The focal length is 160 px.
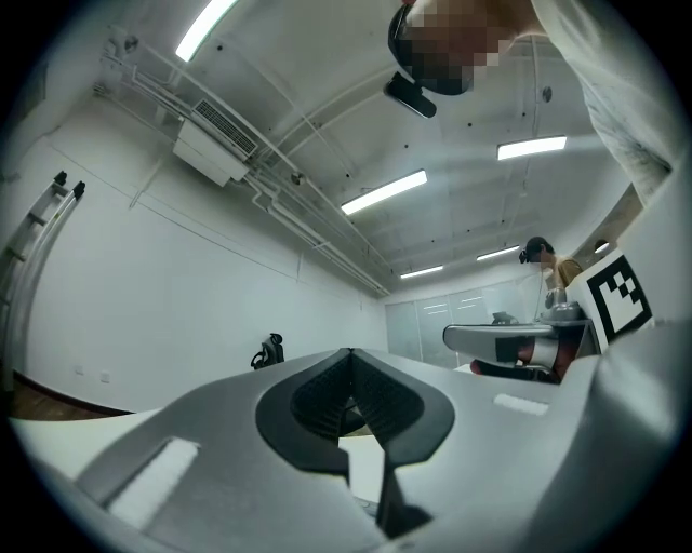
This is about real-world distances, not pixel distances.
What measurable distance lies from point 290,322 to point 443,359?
13485 millimetres

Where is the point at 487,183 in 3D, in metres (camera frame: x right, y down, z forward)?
(8.137, -5.891, 7.658)

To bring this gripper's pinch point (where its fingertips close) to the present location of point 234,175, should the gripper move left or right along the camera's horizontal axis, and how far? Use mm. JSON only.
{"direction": "left", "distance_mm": 4575}

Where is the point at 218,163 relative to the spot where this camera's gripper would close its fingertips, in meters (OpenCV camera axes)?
(-4.938, -4.190, 4.051)

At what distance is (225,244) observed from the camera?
554.7 cm

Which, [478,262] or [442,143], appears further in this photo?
[478,262]

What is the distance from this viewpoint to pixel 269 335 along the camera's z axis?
6.447m

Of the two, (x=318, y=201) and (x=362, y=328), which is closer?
(x=318, y=201)

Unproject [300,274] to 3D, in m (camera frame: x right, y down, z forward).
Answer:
(-3.150, -0.165, 8.981)

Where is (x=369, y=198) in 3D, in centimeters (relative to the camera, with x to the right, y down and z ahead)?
(53.6, -314.1, 603.3)

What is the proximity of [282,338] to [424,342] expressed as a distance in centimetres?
1292.1

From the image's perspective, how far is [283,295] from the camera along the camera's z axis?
768.8 centimetres

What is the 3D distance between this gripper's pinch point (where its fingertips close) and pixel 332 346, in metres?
10.722

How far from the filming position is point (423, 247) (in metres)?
14.212

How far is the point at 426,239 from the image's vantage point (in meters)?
13.212

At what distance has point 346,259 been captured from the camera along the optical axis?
33.601 ft

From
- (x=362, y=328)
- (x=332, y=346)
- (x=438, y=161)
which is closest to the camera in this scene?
(x=438, y=161)

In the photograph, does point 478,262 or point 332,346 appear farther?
point 478,262

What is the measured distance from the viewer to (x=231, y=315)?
5.237m

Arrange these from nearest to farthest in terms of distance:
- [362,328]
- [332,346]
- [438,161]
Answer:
1. [438,161]
2. [332,346]
3. [362,328]

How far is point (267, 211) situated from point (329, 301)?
260.26 inches

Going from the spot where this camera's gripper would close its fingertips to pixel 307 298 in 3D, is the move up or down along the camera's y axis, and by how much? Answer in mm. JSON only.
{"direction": "down", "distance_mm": 1145}

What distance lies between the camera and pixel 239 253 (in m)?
6.048

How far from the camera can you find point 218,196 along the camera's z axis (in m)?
5.459

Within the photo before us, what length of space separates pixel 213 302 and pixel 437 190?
40.738 feet

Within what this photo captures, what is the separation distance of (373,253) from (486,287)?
11162 millimetres

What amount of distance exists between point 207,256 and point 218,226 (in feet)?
4.731
